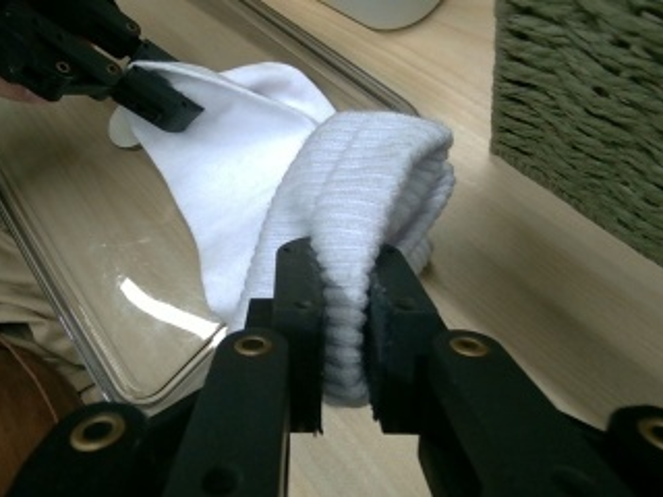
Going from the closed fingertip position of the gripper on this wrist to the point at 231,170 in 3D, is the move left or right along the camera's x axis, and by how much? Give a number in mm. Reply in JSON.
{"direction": "left", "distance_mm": 50}

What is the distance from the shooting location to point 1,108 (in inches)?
11.93

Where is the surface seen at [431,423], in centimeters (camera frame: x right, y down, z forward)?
(1.6, 2.8, 7.4)

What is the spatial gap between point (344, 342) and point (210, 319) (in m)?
0.137

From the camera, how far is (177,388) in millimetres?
206

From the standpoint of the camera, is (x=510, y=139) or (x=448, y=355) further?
(x=510, y=139)

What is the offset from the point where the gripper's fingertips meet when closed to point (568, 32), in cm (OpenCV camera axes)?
(5.8, -6.0, 0.2)

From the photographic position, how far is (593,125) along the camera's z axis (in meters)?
0.137

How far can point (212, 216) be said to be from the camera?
0.722 ft

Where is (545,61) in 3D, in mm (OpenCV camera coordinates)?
(59, -52, 129)

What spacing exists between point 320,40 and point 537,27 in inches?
5.79

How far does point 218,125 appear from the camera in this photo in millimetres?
224

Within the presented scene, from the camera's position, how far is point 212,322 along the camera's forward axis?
0.212 meters

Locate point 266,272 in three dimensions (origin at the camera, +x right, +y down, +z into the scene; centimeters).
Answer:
(-1.8, 0.7, 12.3)

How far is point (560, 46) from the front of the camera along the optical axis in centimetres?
12.1

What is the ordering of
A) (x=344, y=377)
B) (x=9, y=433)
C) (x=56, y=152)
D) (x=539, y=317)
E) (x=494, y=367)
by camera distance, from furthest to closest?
(x=56, y=152) → (x=9, y=433) → (x=539, y=317) → (x=344, y=377) → (x=494, y=367)

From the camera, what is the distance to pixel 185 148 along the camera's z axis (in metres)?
0.230

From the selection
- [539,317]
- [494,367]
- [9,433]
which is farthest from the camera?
[9,433]

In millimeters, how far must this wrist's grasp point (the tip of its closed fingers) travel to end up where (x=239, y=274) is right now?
101

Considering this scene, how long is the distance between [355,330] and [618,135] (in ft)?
0.328

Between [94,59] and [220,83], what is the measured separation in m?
0.056

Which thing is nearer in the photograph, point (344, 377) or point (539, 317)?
point (344, 377)

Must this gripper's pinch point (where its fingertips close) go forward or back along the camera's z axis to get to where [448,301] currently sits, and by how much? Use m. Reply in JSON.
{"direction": "forward", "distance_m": 0.076}

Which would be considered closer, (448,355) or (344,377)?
(448,355)

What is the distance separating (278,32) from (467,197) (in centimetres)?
14.5

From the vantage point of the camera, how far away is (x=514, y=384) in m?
0.063

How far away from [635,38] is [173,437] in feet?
0.399
